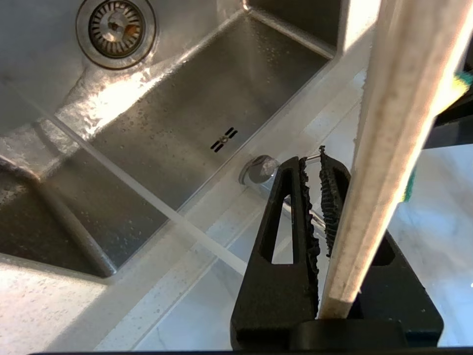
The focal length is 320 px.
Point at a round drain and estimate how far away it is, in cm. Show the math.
Pixel: (115, 21)
Endpoints: (77, 34), (154, 34)
Size in pixels = 154 − 77 = 77 px
Real size ≈ 11.1 cm
Depth = focal length × real size / size in pixels = 320 × 11.1 / 77 = 46.1 cm
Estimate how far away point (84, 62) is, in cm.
43.5
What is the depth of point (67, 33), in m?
0.40
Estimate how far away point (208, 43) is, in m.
0.57
